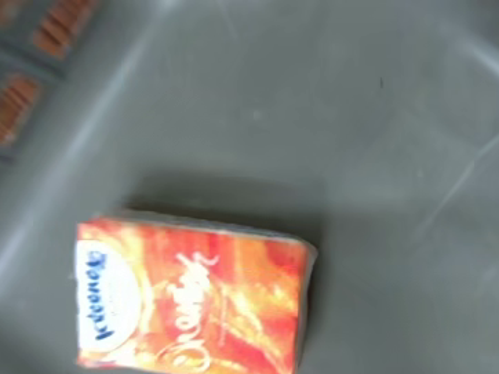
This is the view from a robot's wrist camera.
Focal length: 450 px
Of the two objects, the snack bag near column 192, row 284 and the white label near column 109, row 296, the one with the shorter real length is the white label.
The white label, compared to the snack bag near column 192, row 284, appears on the left side in the image.
